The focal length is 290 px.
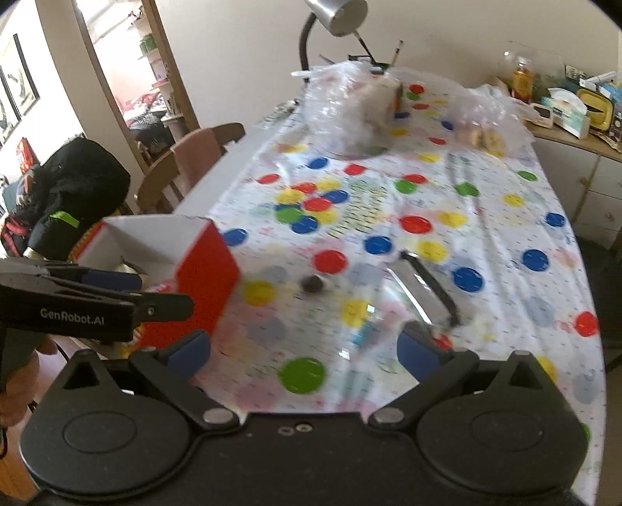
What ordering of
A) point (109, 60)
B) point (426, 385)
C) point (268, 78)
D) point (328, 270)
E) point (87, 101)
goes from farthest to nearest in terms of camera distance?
point (109, 60), point (87, 101), point (268, 78), point (328, 270), point (426, 385)

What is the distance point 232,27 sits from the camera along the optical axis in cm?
80.4

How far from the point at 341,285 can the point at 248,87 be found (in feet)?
3.297

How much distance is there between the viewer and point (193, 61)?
0.953 m

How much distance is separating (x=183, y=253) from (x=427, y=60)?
3.112 ft

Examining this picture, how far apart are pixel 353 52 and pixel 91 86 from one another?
1.810 meters

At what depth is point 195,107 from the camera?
114.1 centimetres

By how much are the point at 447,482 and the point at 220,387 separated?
1.062 feet

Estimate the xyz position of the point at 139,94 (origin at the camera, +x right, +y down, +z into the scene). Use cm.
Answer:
(-209.6, -214.7, 276.6)

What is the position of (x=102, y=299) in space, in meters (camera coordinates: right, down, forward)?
(-0.098, 0.017, 0.114)

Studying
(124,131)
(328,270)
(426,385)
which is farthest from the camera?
(124,131)

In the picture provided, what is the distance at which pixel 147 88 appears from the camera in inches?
104.26

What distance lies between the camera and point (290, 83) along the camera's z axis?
947mm

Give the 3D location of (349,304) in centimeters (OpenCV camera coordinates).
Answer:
(5.6, 5.0, 35.6)

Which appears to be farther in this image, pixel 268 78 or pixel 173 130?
pixel 173 130

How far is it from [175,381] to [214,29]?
1.260 meters

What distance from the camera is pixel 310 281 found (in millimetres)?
387

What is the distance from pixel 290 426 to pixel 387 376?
26.3 centimetres

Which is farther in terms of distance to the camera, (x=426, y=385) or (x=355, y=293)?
(x=355, y=293)

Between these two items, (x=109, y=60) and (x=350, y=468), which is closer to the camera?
(x=350, y=468)

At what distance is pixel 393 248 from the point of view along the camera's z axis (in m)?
0.400

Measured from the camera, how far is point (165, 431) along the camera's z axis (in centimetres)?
4.8

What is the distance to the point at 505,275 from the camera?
32.8cm
